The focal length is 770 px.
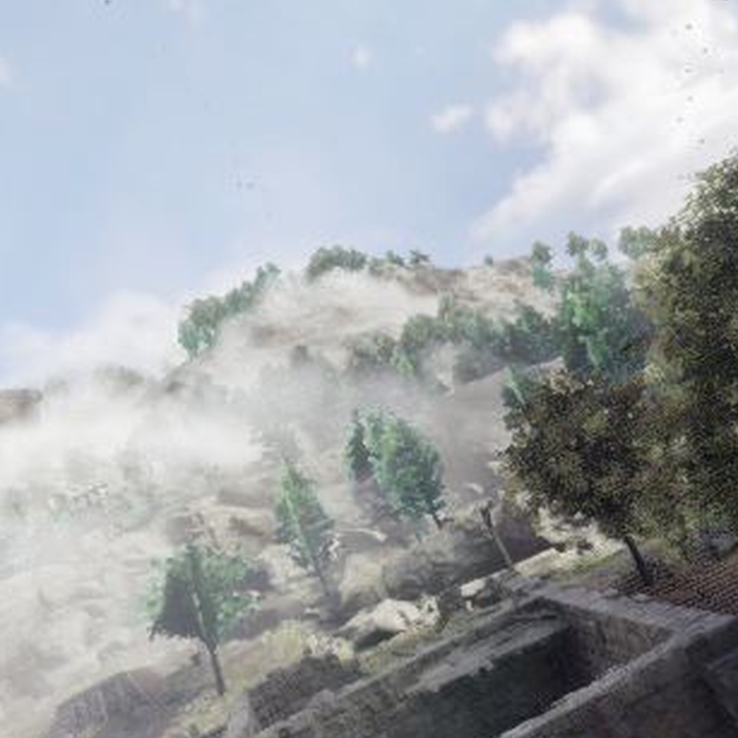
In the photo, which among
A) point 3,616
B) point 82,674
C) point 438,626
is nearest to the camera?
point 438,626

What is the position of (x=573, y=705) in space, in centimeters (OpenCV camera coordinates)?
(310, 500, 1237)

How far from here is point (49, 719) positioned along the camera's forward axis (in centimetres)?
6442

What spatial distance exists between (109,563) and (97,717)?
100ft

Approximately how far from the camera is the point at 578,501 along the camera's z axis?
1026 inches

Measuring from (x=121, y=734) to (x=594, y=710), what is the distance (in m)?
45.6

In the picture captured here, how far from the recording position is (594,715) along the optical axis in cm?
1232

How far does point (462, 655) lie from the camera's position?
21.1 m

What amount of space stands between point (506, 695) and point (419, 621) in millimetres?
25572

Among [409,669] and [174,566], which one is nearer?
[409,669]

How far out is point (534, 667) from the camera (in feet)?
71.5

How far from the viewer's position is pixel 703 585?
2520cm

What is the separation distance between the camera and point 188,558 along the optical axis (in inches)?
1996

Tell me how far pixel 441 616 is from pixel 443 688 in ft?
67.5

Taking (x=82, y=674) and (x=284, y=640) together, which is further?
(x=82, y=674)

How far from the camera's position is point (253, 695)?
30.3m

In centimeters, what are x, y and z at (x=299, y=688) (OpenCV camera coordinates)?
(-257, 1172, 3057)

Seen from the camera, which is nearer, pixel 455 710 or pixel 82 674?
pixel 455 710

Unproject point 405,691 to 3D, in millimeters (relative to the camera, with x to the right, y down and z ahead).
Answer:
(926, 7927, 20503)

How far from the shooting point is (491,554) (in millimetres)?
48612

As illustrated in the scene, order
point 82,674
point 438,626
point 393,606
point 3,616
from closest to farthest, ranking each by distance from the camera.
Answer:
point 438,626, point 393,606, point 82,674, point 3,616

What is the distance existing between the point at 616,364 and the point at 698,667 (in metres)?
46.7

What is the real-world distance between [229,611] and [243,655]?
662cm
